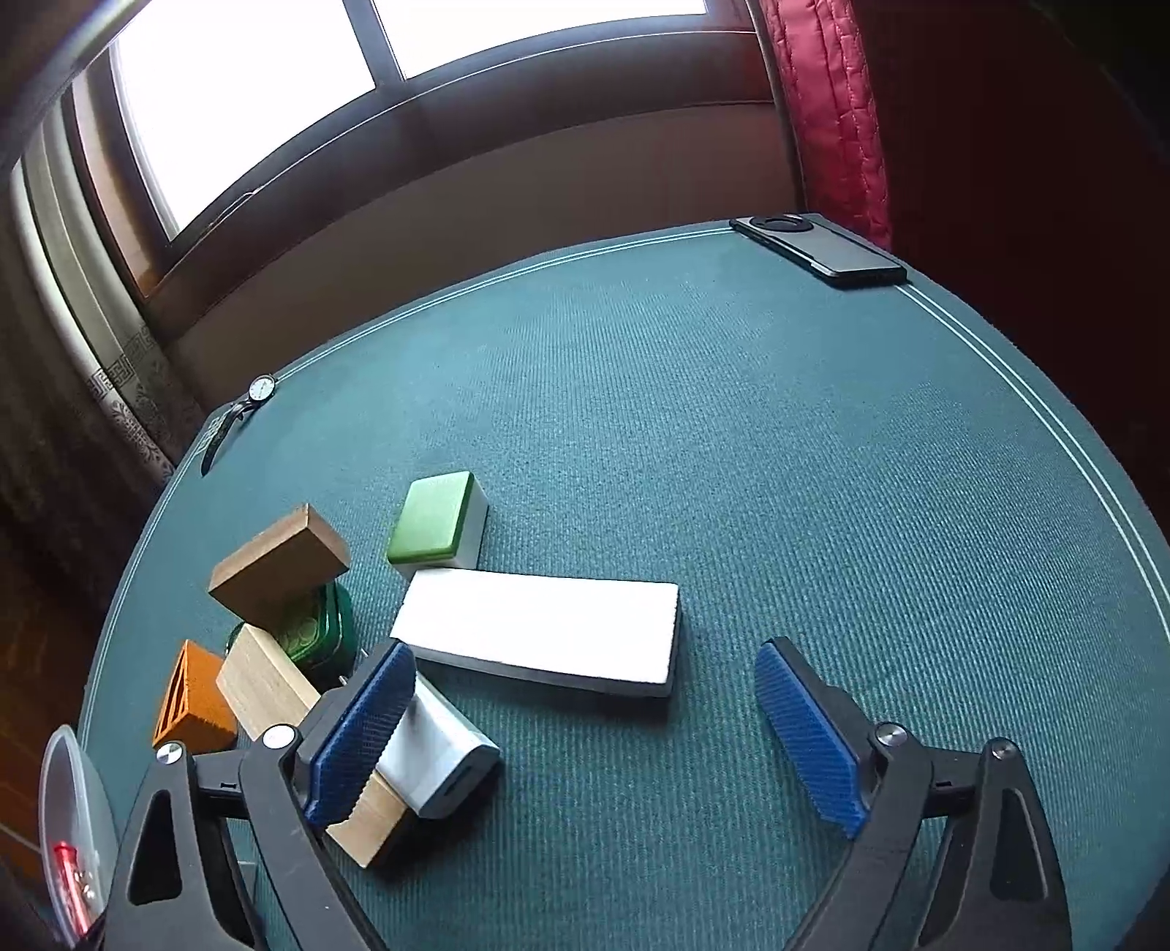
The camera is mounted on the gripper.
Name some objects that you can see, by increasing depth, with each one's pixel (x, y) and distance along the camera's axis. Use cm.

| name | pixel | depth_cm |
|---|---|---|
| white rectangular box | [434, 756] | 10.3 |
| wooden block | [263, 688] | 11.4 |
| white rectangular box | [601, 636] | 11.8 |
| dark green case | [318, 634] | 13.8 |
| wooden block | [300, 552] | 13.8 |
| green and white block | [441, 522] | 15.6 |
| black smartphone | [842, 261] | 24.6 |
| black wristwatch | [263, 387] | 36.5 |

